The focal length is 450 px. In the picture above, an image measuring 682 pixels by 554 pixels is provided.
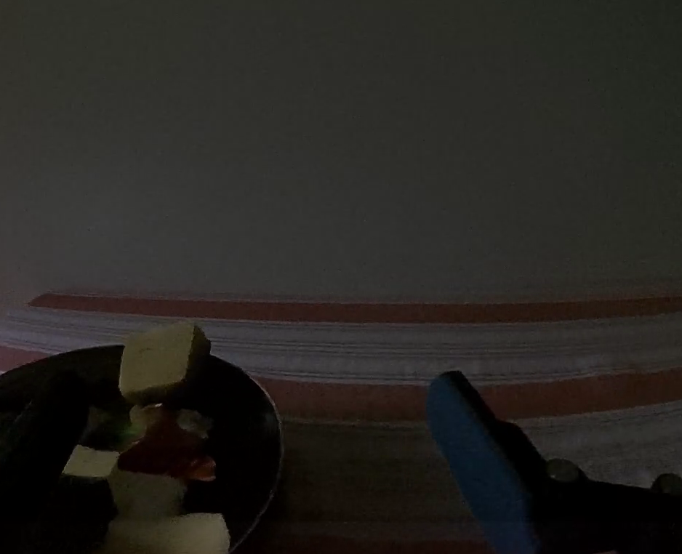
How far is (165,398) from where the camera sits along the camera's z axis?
274 millimetres

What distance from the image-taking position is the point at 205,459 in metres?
0.242

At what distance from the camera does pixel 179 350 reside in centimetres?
29.5

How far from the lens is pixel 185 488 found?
0.228 m

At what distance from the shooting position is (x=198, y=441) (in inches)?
9.65

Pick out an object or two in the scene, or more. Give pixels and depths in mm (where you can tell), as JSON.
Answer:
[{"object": "bowl", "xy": [267, 447]}, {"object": "sponge block", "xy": [164, 360], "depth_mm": 289}, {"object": "cloth", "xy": [542, 367]}]

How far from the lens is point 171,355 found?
0.957ft

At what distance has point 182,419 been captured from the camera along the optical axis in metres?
0.253
